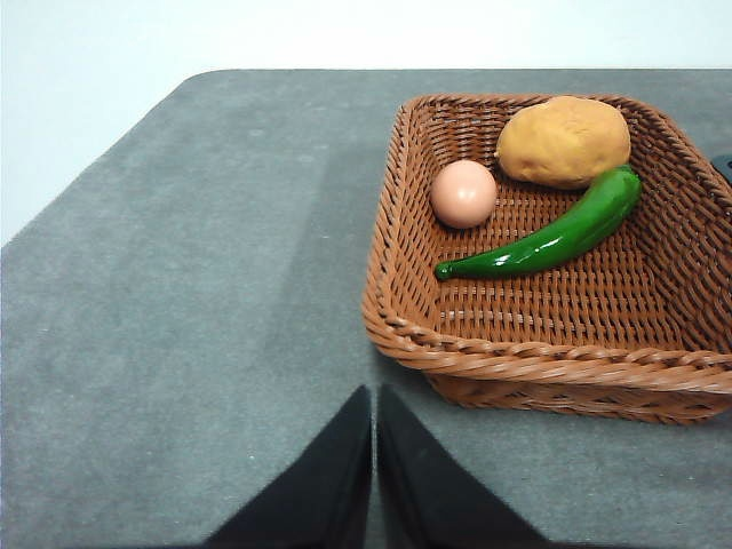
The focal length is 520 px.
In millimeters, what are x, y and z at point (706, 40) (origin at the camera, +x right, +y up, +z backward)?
(419, 297, -656)

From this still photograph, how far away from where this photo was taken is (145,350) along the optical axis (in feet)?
0.93

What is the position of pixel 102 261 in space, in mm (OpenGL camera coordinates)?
(-181, 9, -348)

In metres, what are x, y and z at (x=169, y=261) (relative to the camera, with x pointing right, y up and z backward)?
(-0.137, 0.009, -0.347)

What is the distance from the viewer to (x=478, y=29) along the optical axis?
0.65 meters

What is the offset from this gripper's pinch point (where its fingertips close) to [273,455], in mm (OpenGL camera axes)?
(-46, -51, -108)

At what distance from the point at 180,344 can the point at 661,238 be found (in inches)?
11.40

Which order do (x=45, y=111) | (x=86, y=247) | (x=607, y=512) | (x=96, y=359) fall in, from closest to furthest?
1. (x=607, y=512)
2. (x=96, y=359)
3. (x=86, y=247)
4. (x=45, y=111)

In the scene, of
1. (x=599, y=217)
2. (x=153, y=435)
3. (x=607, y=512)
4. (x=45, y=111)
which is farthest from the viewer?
(x=45, y=111)

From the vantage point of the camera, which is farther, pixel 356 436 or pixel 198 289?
pixel 198 289

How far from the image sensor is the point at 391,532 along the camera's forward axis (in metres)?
0.10

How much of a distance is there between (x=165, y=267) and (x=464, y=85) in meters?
0.44

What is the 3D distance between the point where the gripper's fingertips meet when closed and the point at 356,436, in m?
0.03

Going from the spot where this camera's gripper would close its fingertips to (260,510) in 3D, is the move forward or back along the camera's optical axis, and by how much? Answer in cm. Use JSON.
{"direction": "back", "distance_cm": 4.9}

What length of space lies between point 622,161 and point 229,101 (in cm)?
43.0

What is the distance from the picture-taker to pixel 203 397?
10.13 inches

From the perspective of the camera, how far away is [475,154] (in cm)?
42.4

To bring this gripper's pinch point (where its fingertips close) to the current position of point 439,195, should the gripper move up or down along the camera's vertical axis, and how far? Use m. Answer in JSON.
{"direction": "up", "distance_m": 0.081}

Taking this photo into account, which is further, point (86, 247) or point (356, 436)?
point (86, 247)

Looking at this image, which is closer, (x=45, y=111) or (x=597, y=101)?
(x=597, y=101)

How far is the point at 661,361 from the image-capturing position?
192 mm

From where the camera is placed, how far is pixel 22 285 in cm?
32.8

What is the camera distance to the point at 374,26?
65.5cm

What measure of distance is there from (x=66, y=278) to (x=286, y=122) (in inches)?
11.15

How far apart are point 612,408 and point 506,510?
0.19m

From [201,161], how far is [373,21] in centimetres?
32.2

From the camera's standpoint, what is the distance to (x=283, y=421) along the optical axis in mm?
246
